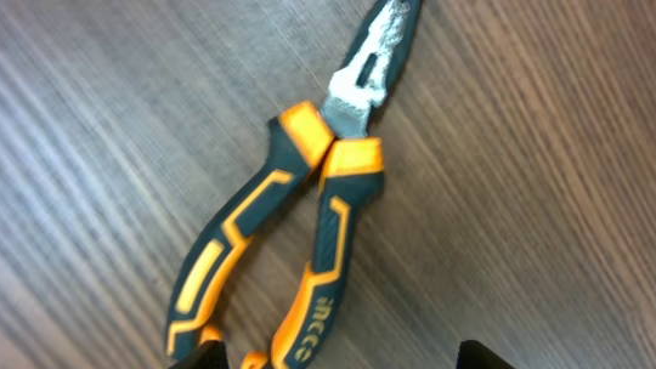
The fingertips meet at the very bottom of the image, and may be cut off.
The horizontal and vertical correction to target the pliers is 1 cm left and 4 cm up.
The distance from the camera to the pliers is 12 cm.
